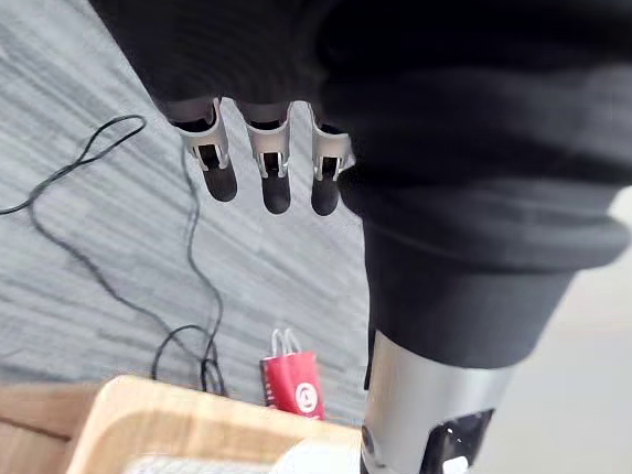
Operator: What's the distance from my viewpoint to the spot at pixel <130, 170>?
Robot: Roughly 0.69 meters.
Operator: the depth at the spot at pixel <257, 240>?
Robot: Roughly 0.90 meters.
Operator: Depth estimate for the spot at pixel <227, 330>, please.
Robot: Roughly 0.77 meters.
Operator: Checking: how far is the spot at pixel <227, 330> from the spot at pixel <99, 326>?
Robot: Roughly 0.26 meters.
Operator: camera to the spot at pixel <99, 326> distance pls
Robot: Roughly 0.58 meters.
